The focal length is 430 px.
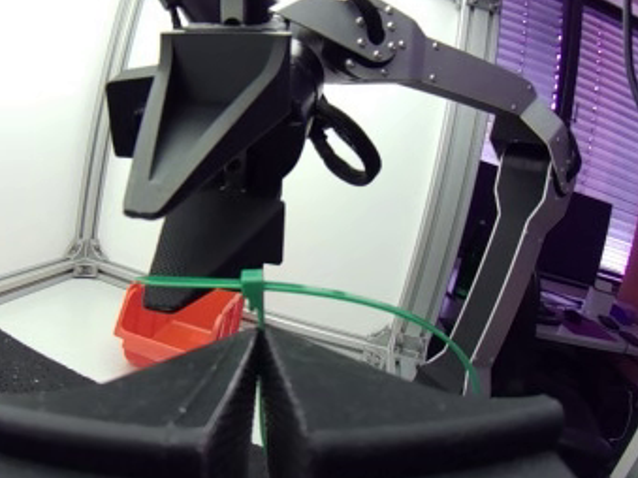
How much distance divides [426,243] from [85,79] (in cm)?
76.3

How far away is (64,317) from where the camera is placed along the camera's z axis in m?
0.649

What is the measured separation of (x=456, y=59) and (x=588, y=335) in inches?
55.19

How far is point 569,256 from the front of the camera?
1.710 meters

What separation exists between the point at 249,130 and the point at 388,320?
2.437 ft

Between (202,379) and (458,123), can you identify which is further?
(458,123)

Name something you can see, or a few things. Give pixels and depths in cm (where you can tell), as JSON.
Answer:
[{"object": "red box", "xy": [168, 324], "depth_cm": 74.2}, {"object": "tie", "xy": [399, 307]}]

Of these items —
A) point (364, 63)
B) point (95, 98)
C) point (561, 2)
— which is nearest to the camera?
point (364, 63)

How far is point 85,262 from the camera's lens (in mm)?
841

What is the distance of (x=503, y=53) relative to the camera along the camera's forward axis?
2305mm

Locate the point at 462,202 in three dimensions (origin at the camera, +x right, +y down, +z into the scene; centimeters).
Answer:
(26.5, -6.5, 75.5)

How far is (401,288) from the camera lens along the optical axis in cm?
82.3

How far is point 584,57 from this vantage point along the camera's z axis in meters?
2.172

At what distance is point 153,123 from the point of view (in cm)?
12.7

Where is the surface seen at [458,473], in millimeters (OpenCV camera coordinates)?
(16, 25, 40)

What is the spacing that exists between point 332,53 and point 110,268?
2.592ft

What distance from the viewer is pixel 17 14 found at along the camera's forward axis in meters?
0.508

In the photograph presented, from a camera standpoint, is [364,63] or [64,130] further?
[64,130]
